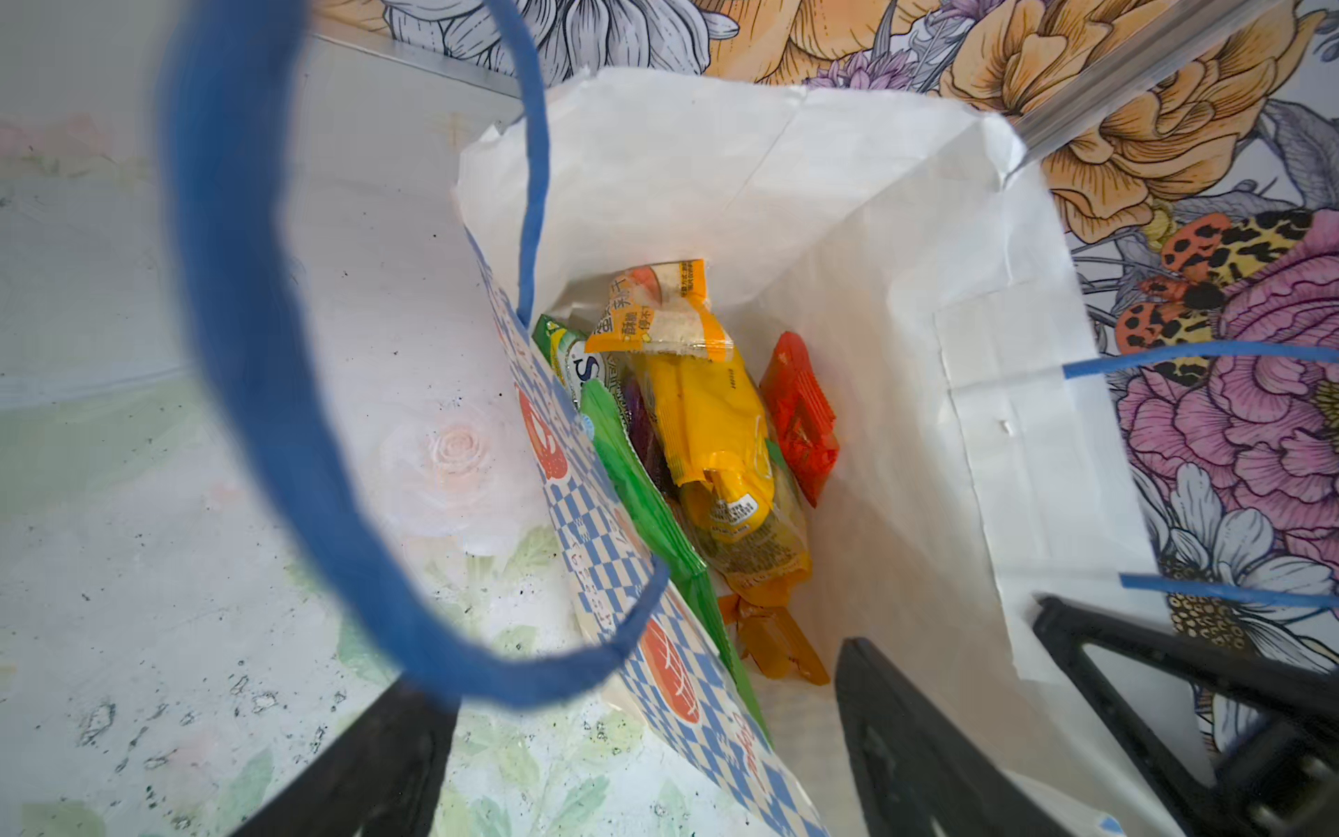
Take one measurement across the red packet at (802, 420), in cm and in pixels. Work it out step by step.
Real size ≈ 9.0 cm
Opposite edges: (774, 350), (826, 479)
Size in pixels = √((826 − 774)² + (479 − 350)²) = 139 px
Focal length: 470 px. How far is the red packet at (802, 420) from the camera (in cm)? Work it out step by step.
Depth = focal length × real size / size in pixels = 470 × 9.0 / 139 = 30.4 cm
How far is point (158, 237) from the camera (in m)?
0.308
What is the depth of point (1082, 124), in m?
0.544
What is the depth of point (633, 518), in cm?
21.1
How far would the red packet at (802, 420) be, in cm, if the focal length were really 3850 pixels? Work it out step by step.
Depth = focal length × real size / size in pixels = 3850 × 9.0 / 139 = 249.3 cm
